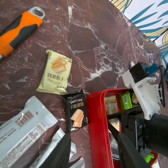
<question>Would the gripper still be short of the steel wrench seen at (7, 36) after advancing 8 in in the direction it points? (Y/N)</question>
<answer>N</answer>
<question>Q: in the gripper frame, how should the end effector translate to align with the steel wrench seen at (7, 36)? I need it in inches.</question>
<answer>5.2 in to the left, 3.3 in up</answer>
